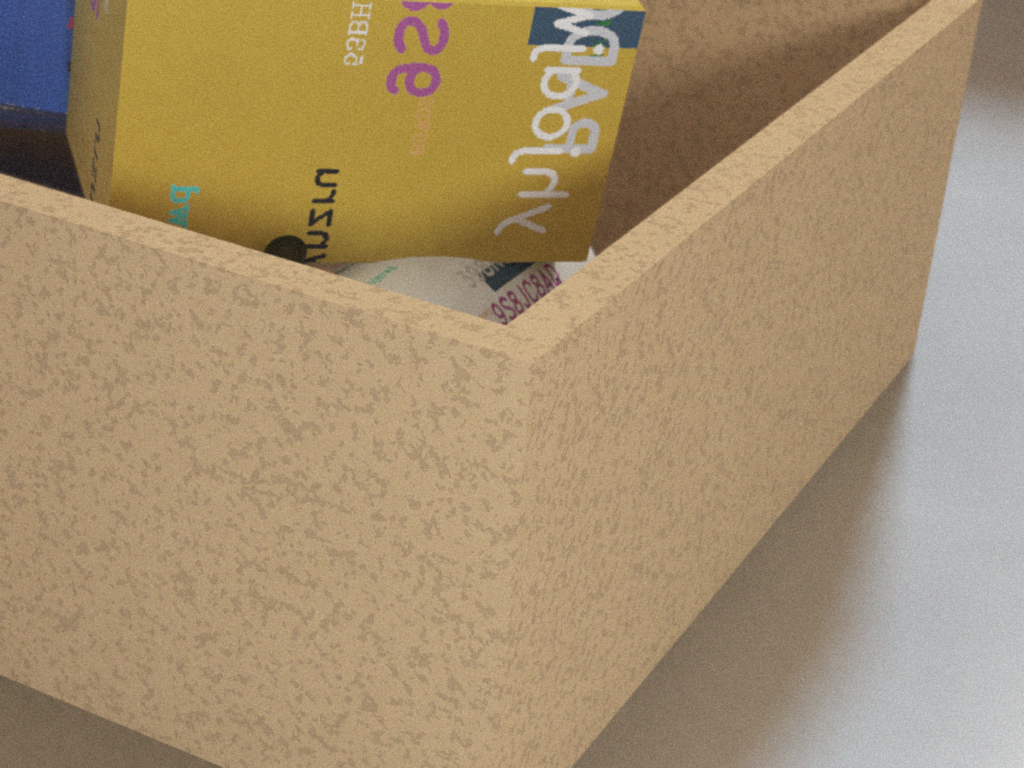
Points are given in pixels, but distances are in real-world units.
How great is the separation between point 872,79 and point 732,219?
0.101 meters

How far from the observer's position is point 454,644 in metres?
0.408

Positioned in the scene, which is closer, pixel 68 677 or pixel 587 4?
pixel 68 677

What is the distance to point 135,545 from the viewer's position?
439 mm

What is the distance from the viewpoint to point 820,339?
55.6 centimetres

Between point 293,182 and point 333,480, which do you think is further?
point 293,182

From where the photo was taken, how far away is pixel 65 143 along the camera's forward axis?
0.764 metres

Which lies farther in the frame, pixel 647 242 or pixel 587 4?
pixel 587 4

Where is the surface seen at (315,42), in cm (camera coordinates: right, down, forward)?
(-4.7, -8.2, 49.1)

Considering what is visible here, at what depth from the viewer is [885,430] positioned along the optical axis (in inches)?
24.44

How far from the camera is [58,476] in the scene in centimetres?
44.2

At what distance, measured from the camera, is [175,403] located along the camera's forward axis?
1.373 ft

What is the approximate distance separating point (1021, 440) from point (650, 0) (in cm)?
18.0

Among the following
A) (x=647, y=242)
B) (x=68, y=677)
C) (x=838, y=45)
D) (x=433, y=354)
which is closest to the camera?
(x=433, y=354)

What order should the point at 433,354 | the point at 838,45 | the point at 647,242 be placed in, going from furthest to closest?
the point at 838,45 > the point at 647,242 > the point at 433,354

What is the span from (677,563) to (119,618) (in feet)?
0.437

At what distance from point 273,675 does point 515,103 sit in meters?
0.165

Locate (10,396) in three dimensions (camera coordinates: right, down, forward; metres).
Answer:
(-0.107, 0.003, 0.440)

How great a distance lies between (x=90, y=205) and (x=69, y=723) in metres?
0.121

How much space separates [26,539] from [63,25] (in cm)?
16.8

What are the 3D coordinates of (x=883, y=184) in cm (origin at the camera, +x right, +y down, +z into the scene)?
(10.3, -5.5, 57.1)

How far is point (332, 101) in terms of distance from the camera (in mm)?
502

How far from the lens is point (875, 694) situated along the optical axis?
1.635 ft
